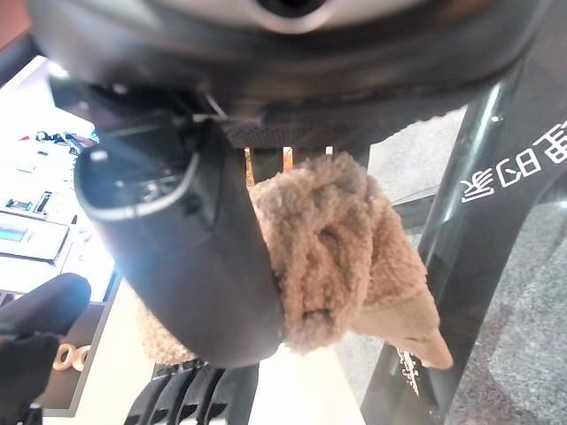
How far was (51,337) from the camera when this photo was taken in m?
0.120

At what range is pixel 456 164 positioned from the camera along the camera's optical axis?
0.760 ft

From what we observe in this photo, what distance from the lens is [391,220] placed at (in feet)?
0.260

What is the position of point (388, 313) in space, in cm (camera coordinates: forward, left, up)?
(9.0, -3.5, -3.1)

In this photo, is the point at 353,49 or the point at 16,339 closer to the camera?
the point at 353,49

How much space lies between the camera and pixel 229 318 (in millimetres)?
70

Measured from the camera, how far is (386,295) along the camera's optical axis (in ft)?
0.281

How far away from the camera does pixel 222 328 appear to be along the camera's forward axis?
7.2 cm

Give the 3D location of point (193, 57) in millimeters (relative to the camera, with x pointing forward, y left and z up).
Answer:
(45, 15, 28)

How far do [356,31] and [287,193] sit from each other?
3.9 cm

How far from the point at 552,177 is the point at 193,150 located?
0.226m

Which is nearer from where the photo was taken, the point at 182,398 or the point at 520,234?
the point at 182,398

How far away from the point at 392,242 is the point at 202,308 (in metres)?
0.057

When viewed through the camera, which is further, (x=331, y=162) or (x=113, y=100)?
(x=331, y=162)

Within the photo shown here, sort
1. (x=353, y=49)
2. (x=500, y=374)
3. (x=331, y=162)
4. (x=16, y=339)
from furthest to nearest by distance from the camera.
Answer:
(x=500, y=374) > (x=16, y=339) > (x=331, y=162) > (x=353, y=49)

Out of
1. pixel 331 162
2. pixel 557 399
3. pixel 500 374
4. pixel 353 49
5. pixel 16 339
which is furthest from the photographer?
pixel 500 374

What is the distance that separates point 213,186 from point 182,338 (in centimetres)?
4.5

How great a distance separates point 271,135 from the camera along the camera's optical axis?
0.066m

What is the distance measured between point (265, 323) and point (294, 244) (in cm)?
2.4

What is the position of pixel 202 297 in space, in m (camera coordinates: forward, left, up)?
(0.064, 0.020, -0.018)

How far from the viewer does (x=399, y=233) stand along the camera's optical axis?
8.2cm

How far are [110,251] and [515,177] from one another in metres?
0.246

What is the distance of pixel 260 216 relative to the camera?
7.4cm
